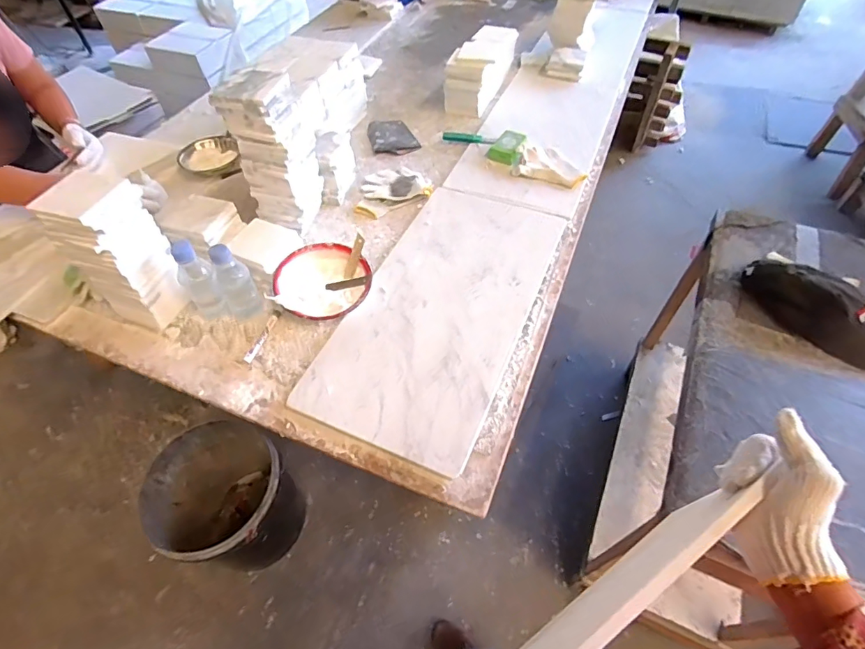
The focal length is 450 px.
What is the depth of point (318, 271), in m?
0.82
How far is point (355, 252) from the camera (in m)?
0.87
